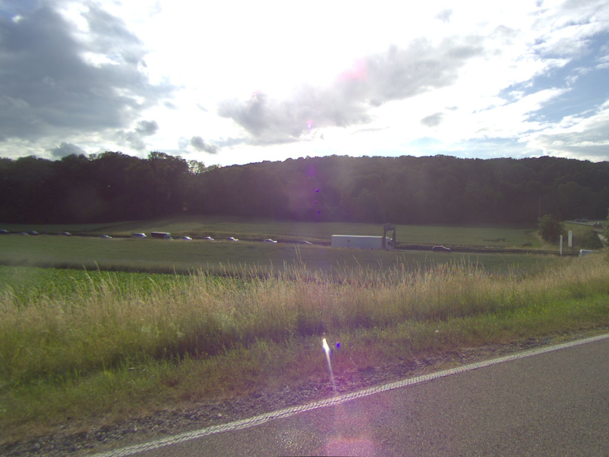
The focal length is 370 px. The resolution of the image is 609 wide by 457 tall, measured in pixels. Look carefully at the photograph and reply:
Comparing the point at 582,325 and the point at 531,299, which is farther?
the point at 531,299

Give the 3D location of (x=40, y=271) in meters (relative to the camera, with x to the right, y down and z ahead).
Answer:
(-18.96, 3.01, 27.85)

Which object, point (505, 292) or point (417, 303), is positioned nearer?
point (417, 303)

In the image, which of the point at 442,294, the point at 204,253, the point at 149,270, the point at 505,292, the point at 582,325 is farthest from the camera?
the point at 204,253

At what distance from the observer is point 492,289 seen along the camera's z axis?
804cm

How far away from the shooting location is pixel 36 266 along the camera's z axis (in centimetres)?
3286

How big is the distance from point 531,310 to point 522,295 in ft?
5.60

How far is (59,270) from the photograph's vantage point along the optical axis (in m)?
30.1

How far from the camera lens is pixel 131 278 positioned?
84.0ft

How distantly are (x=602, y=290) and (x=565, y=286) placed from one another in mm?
1297

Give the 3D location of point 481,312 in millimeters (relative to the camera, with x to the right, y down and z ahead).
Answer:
(3145, 1429, 6489)

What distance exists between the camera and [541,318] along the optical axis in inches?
245

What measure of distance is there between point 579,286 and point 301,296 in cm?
847

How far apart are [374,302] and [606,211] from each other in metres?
44.5

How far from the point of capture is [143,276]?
27424 millimetres

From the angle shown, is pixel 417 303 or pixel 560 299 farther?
pixel 560 299

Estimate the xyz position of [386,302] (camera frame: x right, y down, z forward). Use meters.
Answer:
(1.48, 1.30, 6.71)

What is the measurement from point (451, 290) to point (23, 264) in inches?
1553

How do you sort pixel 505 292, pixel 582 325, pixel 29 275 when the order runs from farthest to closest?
1. pixel 29 275
2. pixel 505 292
3. pixel 582 325

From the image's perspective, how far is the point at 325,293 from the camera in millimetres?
6470

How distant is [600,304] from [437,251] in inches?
2749

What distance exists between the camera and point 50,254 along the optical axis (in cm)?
3902

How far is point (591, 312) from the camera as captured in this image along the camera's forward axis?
22.6 feet
